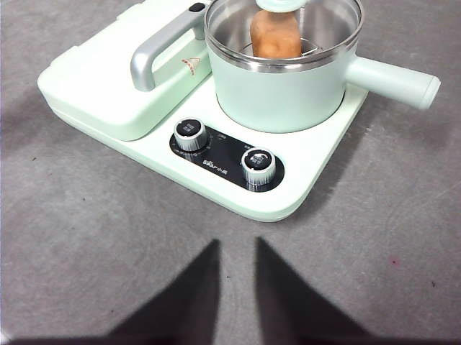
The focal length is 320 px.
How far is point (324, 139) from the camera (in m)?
0.345
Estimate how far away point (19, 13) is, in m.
0.681
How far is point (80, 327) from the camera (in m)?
0.304
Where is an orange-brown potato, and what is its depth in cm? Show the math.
Position in the image: (274, 31)
Endpoints: (251, 34), (299, 34)
Apparent size = 299 − 251 = 48 px
True size ≈ 5.1 cm
Depth = focal length × true size ÷ apparent size = 320 × 5.1 ÷ 48 = 34.0 cm
